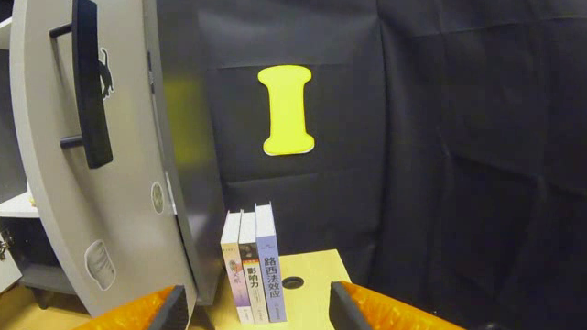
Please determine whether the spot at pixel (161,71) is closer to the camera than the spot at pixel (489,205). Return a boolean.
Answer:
True
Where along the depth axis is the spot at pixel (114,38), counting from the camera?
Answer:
23.2 cm.
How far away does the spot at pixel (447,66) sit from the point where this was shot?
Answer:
63.3 cm.
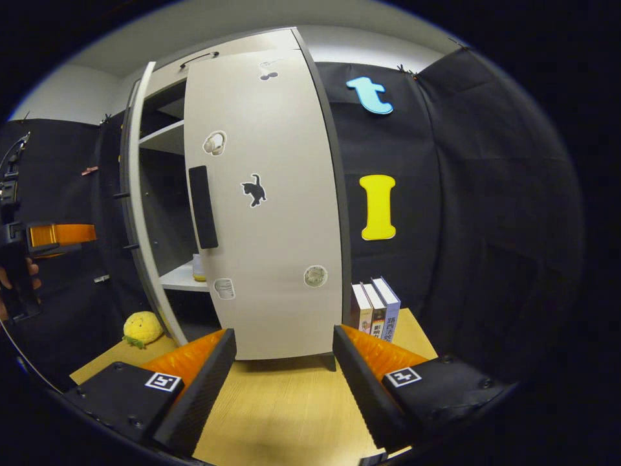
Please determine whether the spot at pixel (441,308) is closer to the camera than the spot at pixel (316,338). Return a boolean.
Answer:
False
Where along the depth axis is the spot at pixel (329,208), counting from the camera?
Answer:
33.4 cm.
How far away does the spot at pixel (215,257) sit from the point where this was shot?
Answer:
33.1 cm.
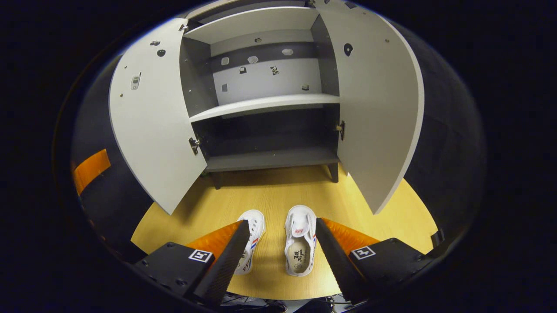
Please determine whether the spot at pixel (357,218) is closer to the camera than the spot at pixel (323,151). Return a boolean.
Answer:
True
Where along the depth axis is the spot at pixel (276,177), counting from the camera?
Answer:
54.9 cm.
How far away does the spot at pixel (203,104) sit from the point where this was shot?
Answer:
45.0 cm.
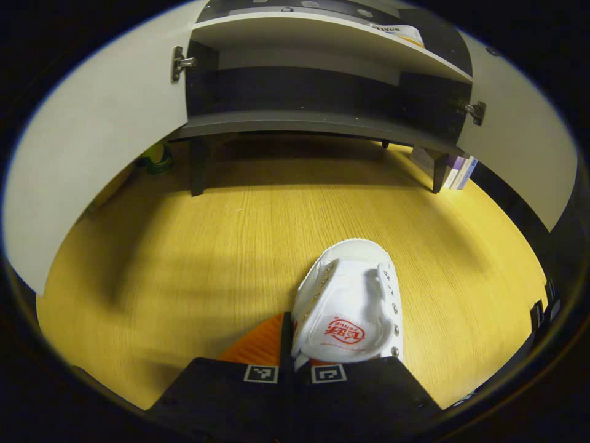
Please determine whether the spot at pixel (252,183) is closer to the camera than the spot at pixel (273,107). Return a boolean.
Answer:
False
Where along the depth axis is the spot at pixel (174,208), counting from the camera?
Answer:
26.6 cm.
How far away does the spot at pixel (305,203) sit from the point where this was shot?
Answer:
28.8 cm.
